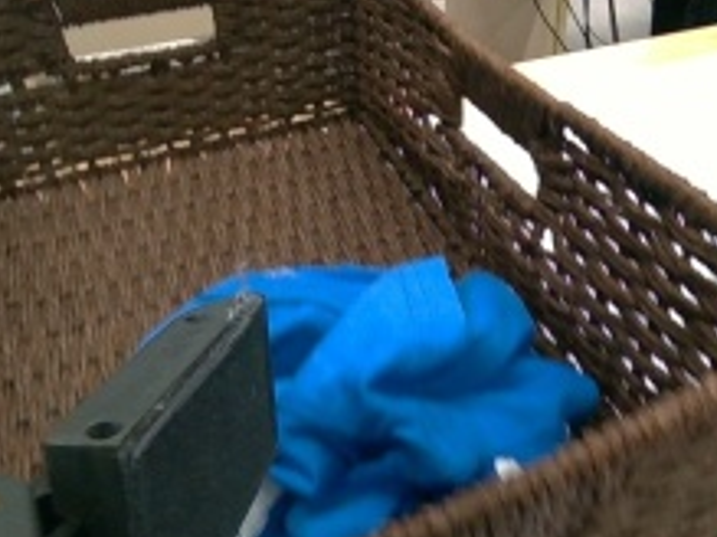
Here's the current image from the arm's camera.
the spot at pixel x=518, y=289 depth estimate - 12.6 in
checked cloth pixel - not found
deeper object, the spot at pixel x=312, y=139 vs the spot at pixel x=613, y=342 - the spot at pixel x=312, y=139
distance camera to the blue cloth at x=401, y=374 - 8.6 in
